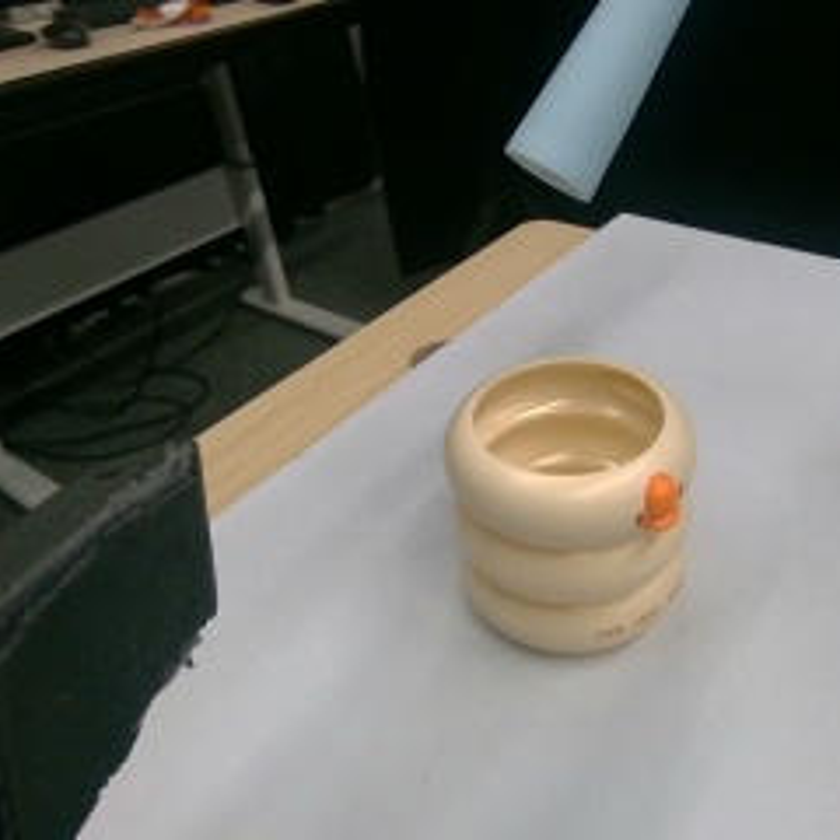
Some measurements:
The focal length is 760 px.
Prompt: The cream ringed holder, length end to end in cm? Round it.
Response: approx. 13 centimeters

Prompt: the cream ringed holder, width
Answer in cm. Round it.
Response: approx. 9 centimeters

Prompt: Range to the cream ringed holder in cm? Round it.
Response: approx. 28 centimeters

